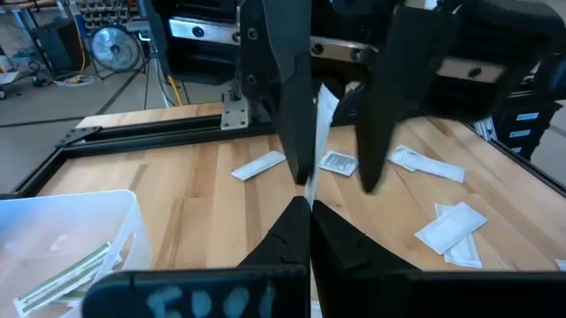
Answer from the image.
Operator: What's the distance from my viewpoint to the spot at x=248, y=94? Measure in cm.
Robot: 15.2 centimetres
Operator: Find the real distance, not the image one, between the spot at x=460, y=215 and the spot at x=302, y=301. Measure in cm.
Robot: 37.7 centimetres
Operator: Which one's further back, the spot at x=460, y=215 or the spot at x=76, y=56?
Robot: the spot at x=76, y=56
Operator: Which of the spot at x=302, y=301 and the spot at x=291, y=228 is at the greater distance from the camera?
Robot: the spot at x=291, y=228
Operator: How far is the spot at x=248, y=94 to the spot at x=291, y=228? Measure in cm.
Robot: 9.3 centimetres
Operator: Estimate, in the real 3D scene, the distance from the spot at x=444, y=275 to the spot at x=537, y=204. Measure in cm.
Robot: 43.5 centimetres
